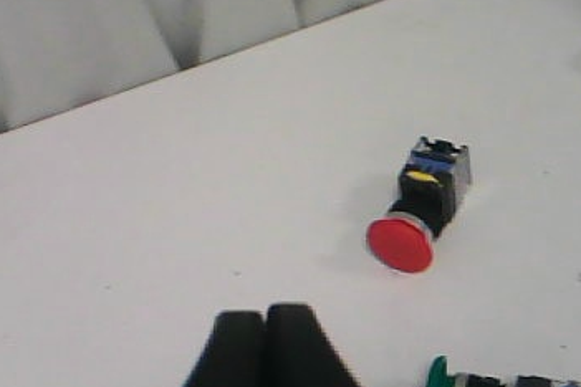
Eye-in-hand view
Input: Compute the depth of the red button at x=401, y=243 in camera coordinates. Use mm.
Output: From where the picture was taken, the red button at x=401, y=243 is about 440 mm away.
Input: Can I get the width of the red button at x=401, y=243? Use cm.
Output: The red button at x=401, y=243 is roughly 3.6 cm across.
